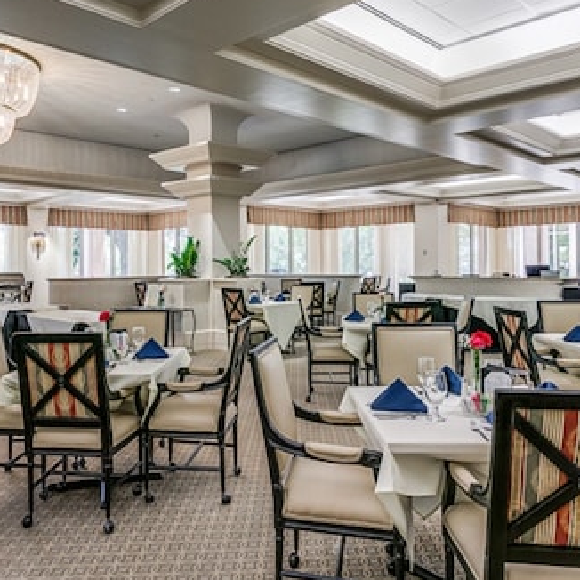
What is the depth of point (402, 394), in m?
2.209
